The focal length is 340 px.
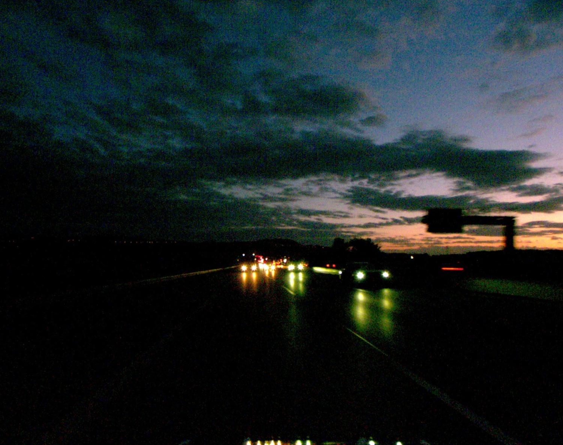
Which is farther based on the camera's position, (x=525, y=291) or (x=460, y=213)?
(x=460, y=213)

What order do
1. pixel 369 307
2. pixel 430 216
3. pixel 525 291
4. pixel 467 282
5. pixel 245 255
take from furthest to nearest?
1. pixel 245 255
2. pixel 430 216
3. pixel 467 282
4. pixel 525 291
5. pixel 369 307

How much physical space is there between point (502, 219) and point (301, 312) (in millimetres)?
41934

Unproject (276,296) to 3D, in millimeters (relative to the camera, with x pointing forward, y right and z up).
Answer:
(15972, -320, -3581)

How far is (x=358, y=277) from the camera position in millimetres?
22918

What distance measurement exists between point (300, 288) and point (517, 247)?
1391 inches

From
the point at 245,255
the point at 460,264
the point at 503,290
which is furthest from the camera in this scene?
the point at 245,255

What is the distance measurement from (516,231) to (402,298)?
37.5 metres

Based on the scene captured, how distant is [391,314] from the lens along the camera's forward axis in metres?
10.4

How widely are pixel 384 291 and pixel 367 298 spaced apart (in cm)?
344

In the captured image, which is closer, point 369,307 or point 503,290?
point 369,307

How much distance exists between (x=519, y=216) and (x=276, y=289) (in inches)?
1482

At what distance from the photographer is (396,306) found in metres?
12.3

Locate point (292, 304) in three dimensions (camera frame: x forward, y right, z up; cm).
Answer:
(1315, 39, -322)

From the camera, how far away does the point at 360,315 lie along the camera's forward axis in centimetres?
1035

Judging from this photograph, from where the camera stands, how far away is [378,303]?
1309 cm

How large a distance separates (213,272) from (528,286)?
42446 millimetres

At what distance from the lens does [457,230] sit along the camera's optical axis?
142 feet

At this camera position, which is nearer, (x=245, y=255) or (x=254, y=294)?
(x=254, y=294)

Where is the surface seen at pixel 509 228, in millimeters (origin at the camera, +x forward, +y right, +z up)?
(44638, 27262, -1135)

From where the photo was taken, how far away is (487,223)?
146 feet

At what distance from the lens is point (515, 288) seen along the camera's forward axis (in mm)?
13817

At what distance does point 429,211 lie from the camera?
1702 inches
